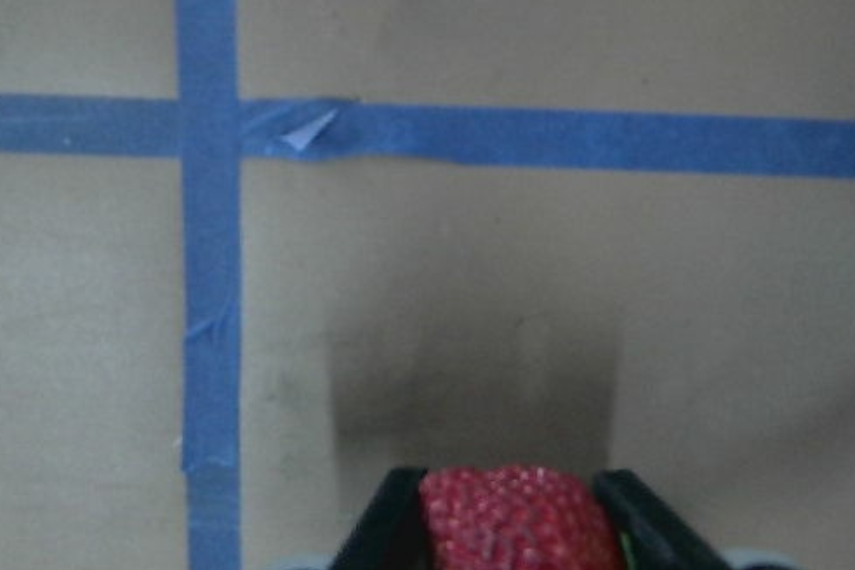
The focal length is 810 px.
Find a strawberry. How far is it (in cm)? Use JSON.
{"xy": [525, 555], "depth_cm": 12.4}
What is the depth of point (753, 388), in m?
0.148
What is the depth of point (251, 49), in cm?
13.5
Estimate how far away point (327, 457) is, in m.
0.150
